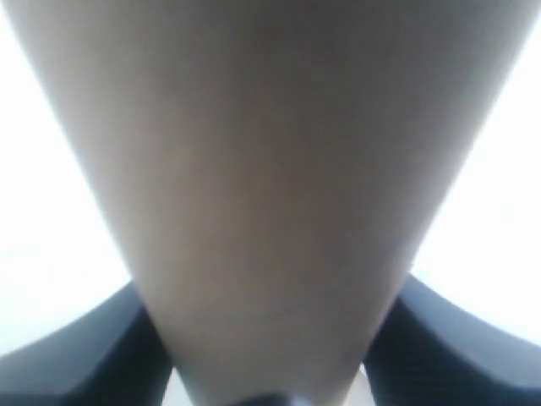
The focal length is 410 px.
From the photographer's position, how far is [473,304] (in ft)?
1.296

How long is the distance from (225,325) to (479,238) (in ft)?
1.474

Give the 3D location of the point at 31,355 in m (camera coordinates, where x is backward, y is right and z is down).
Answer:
(-0.070, -0.040, 0.029)

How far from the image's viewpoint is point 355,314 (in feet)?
0.246

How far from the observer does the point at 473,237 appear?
0.456 metres

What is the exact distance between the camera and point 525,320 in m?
0.376

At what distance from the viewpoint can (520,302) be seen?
39.1cm

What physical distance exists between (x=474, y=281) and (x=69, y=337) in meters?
0.419

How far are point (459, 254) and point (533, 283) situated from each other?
0.069 metres

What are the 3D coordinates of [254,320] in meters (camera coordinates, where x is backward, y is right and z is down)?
(-0.070, -0.003, 0.023)

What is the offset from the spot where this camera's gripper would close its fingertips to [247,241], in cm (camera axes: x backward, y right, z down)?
(6.2, -0.5, -2.4)

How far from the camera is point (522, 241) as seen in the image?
0.442 meters

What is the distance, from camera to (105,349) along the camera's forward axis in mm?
72

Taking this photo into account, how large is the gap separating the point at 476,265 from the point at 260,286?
42.7cm

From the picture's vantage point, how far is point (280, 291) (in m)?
0.065

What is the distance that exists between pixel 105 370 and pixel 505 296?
0.420 m

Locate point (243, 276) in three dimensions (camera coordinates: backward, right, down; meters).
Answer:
(-0.063, -0.004, 0.014)

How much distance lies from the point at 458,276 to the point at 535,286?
0.067 meters

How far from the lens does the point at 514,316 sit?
381 millimetres
